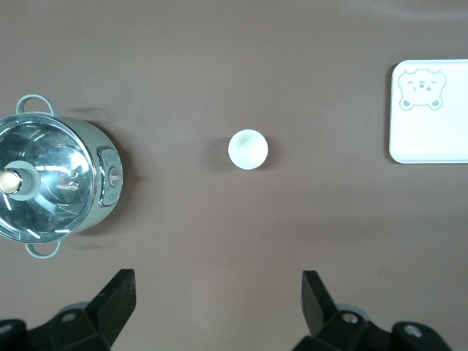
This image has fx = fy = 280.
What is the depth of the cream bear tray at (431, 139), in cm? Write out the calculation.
True size ~ 22.2 cm
Edges: (428, 60), (428, 163)
Apparent size = 163 - 60 = 103 px
Distance from the camera = focal length * true size / apparent size = 280 * 22.2 / 103 = 60.3 cm
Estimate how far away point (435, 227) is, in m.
0.640
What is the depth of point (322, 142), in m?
0.631
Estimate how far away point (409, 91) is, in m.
0.612
